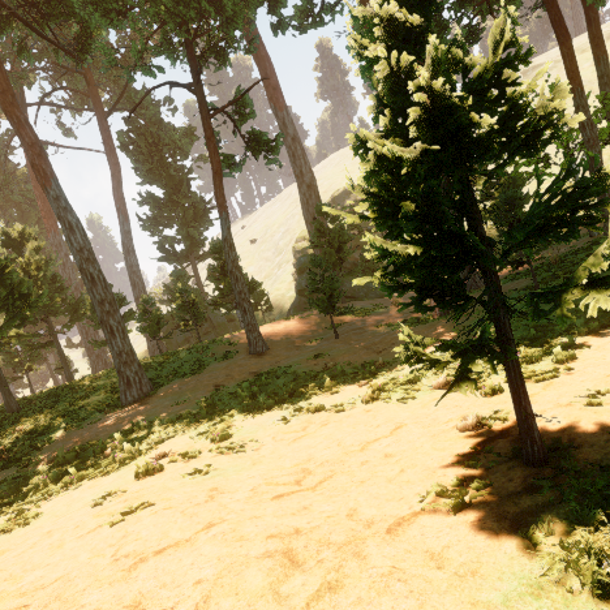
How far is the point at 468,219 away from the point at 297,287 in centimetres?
2549

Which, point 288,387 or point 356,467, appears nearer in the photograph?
point 356,467

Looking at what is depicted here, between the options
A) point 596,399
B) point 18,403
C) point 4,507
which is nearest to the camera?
point 596,399

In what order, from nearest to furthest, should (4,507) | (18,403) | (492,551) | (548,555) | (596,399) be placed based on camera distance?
1. (548,555)
2. (492,551)
3. (596,399)
4. (4,507)
5. (18,403)

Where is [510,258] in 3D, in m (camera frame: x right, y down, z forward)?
(11.94, -2.54, 24.56)

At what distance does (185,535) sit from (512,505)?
154 inches

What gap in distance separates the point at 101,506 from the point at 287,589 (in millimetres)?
5393

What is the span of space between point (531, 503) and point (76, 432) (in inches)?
612

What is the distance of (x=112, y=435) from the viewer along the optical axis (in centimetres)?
1339

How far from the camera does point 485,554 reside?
144 inches

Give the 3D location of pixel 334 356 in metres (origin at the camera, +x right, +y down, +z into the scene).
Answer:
(1.12, 2.07, 15.91)

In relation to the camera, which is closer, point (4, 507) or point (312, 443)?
point (312, 443)

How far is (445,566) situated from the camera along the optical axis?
11.9 ft

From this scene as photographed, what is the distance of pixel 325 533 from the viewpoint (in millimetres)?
4548

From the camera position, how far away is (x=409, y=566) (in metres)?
3.71

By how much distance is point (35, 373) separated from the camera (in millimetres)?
65273

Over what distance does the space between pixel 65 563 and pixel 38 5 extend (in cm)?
2587

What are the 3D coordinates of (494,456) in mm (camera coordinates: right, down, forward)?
(2625, 2127, 5570)

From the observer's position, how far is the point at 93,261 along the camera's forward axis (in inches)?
660

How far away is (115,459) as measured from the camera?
1095 centimetres

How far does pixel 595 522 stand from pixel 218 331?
33808 mm

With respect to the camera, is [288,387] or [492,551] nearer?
[492,551]

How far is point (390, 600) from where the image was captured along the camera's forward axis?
3306 millimetres
